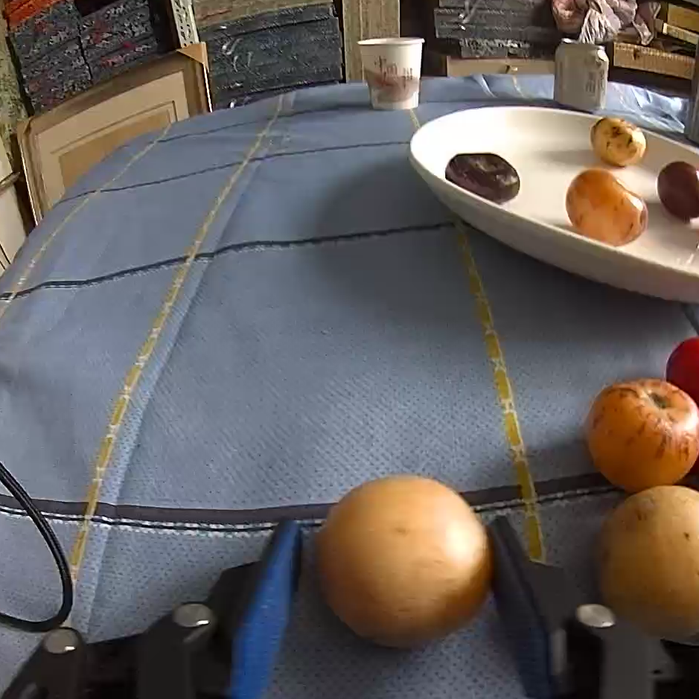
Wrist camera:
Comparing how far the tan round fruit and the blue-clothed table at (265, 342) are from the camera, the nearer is the tan round fruit.
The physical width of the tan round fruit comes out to 0.041 meters.
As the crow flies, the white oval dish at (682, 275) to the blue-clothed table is 0.176 meters.
